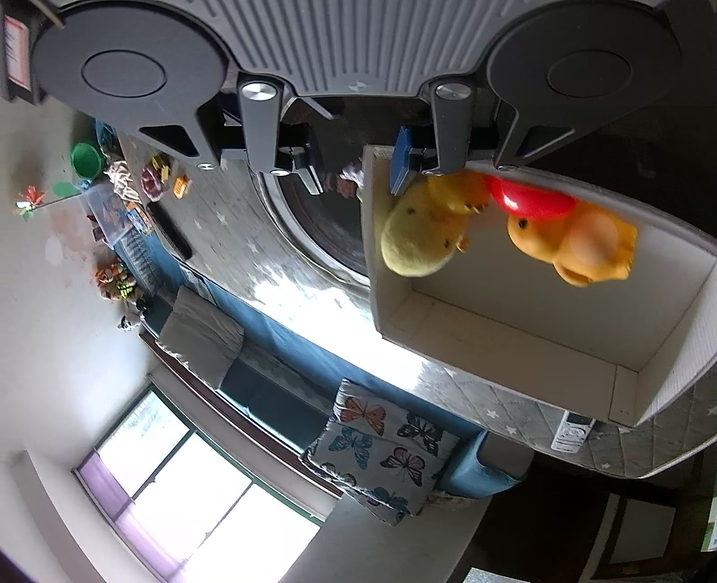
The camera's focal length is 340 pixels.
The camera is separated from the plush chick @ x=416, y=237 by 0.196 metres.
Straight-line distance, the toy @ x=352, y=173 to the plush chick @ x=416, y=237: 0.102 metres.
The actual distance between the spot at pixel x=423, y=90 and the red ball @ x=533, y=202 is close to 0.122 metres.
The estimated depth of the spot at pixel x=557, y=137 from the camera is 0.070 metres.
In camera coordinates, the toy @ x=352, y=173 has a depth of 0.270 metres.
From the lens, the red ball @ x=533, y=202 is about 0.154 metres away.
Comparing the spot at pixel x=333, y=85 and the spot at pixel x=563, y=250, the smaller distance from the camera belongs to the spot at pixel x=333, y=85.
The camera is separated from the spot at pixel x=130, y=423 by 2.276 metres.
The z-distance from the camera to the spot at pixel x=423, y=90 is 0.060 metres.
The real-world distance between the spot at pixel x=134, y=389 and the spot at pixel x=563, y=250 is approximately 3.259 metres.
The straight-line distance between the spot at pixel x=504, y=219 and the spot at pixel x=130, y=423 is 3.306 metres.
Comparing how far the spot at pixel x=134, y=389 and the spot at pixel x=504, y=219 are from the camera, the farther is the spot at pixel x=134, y=389.
